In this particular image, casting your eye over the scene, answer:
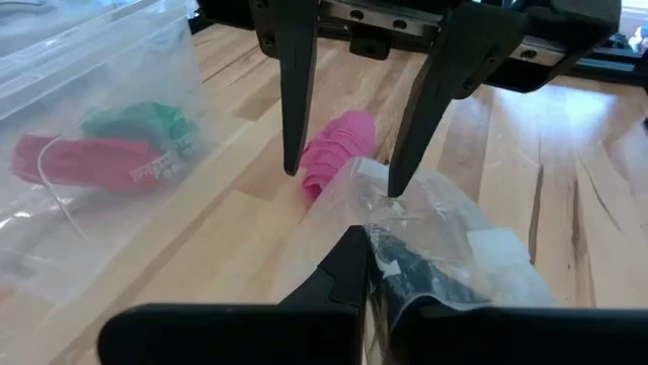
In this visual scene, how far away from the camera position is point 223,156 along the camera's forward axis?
1.184ft

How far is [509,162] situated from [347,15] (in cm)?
27.6

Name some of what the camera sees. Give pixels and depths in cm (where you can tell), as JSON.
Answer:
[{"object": "crumpled clear plastic wrapper", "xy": [444, 243]}, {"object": "roll", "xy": [334, 152], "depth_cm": 30.2}]

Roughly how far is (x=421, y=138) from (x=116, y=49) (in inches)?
8.07

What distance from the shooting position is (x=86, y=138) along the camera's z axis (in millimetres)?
295

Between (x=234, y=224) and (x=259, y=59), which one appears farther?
(x=259, y=59)

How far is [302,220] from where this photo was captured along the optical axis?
292mm

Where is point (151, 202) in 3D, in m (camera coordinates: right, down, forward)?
(-0.169, 0.016, 0.314)

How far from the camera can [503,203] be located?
0.308m

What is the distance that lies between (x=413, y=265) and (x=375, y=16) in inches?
4.78

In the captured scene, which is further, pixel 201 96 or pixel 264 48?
pixel 201 96

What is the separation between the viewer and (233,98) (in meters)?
0.452

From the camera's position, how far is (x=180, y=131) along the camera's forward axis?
0.337m

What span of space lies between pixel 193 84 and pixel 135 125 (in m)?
0.075

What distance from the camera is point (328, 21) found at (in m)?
0.158

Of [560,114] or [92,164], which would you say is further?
[560,114]

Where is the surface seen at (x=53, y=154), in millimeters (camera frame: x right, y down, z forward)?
(-242, -28, 286)

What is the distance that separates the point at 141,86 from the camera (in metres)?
0.310
